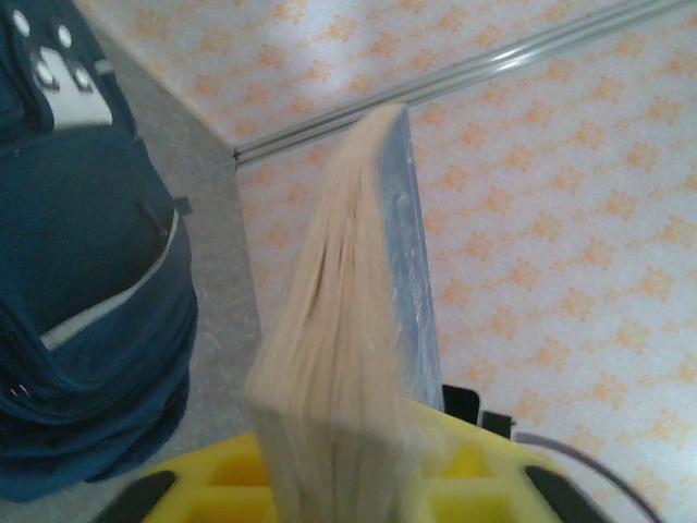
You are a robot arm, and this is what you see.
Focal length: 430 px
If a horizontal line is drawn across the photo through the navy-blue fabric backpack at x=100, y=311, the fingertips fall below it.
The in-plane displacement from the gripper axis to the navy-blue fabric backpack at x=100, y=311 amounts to 0.16 metres to the left and 0.08 metres down.
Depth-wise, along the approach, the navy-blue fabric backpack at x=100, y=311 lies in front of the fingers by 0.17 metres.
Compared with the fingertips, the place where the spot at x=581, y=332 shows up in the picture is higher.
